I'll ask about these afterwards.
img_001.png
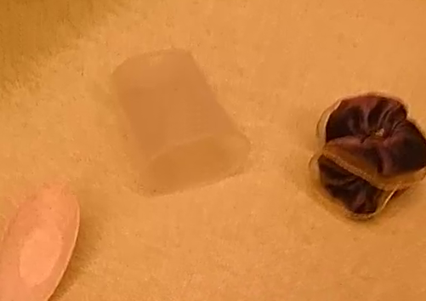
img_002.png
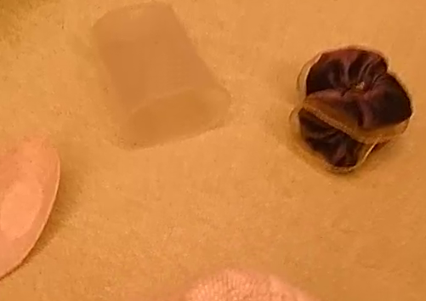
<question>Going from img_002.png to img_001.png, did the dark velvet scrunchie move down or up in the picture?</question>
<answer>down</answer>
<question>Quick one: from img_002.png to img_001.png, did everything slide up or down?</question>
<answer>down</answer>
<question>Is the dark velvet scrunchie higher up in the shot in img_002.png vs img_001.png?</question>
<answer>yes</answer>
